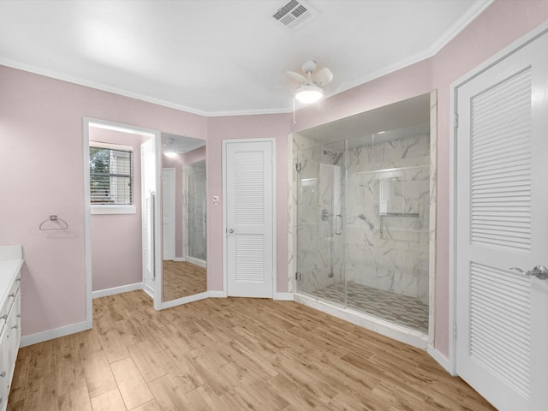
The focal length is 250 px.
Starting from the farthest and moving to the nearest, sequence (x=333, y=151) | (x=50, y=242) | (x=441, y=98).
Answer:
(x=333, y=151) → (x=50, y=242) → (x=441, y=98)

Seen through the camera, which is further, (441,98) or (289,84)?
(289,84)

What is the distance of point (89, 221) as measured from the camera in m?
2.69

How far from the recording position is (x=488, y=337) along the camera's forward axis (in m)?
1.66

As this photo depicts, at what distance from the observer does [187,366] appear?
2037 mm

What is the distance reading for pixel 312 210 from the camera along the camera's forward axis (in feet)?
12.0

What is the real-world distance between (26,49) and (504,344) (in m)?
4.16

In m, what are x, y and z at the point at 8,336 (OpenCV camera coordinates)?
(-1.67, 0.82, 1.59)

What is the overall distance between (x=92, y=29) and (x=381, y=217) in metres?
3.75

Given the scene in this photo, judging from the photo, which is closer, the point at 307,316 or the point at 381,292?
the point at 307,316

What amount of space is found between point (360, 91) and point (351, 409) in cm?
276

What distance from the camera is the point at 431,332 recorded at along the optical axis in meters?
2.17

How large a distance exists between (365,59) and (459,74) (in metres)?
0.78

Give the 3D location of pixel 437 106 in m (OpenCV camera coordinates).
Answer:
(1.36, -0.82, 2.09)

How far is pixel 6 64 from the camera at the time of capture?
226 centimetres

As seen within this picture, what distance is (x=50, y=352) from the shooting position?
224 centimetres

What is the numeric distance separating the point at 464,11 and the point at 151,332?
149 inches

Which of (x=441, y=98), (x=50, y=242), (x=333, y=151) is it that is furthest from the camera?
(x=333, y=151)

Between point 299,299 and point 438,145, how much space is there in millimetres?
2427

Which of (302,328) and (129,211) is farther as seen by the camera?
(129,211)

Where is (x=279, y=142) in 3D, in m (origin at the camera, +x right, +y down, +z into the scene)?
(0.08, -0.87, 3.49)

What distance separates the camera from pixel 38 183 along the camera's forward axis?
95.1 inches

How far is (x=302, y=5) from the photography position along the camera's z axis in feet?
5.44
